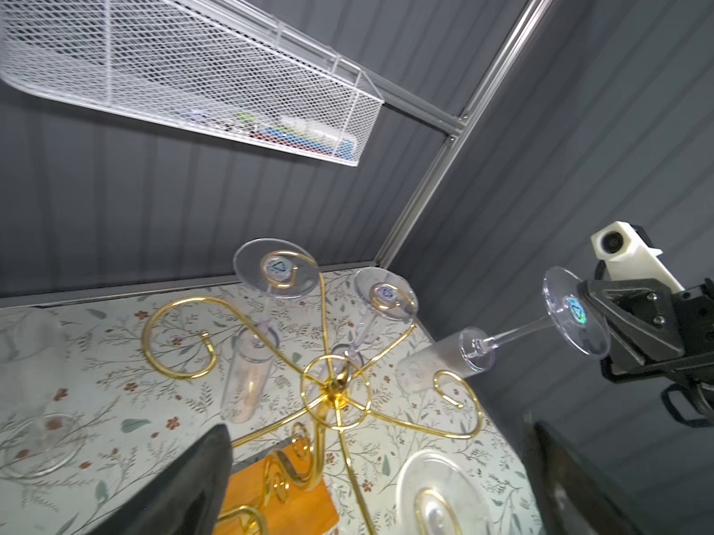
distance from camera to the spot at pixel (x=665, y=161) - 49.8 centimeters
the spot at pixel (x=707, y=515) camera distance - 49.0 centimeters
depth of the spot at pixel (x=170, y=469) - 7.7 centimeters
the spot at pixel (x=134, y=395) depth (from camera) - 46.3 centimeters
